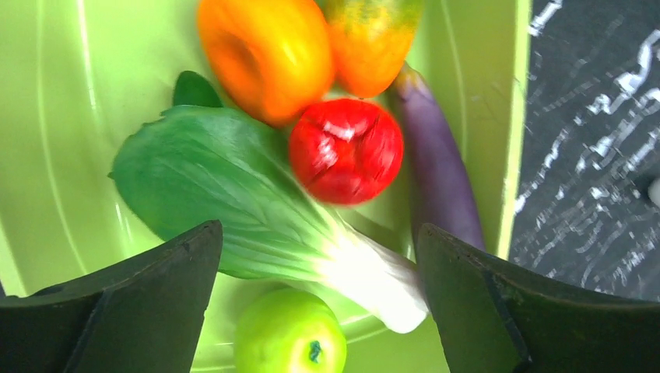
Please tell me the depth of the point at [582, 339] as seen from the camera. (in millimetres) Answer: 56 mm
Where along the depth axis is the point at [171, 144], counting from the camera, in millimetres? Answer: 163 mm
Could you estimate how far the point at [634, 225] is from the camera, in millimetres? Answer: 366 mm
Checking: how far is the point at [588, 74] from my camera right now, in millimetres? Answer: 301 mm
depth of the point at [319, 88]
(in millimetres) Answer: 179 mm
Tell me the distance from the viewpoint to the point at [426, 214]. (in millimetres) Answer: 226 mm
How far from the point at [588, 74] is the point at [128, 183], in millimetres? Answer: 377 mm
